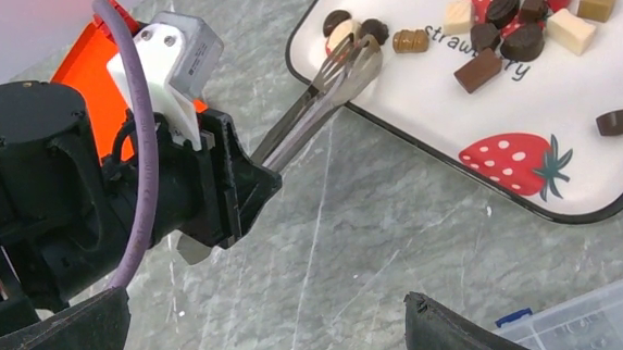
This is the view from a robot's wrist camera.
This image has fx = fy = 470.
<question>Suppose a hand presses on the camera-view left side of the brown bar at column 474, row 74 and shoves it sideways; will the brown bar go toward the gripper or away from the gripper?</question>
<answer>away from the gripper</answer>
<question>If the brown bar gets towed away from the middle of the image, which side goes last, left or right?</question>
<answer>left</answer>
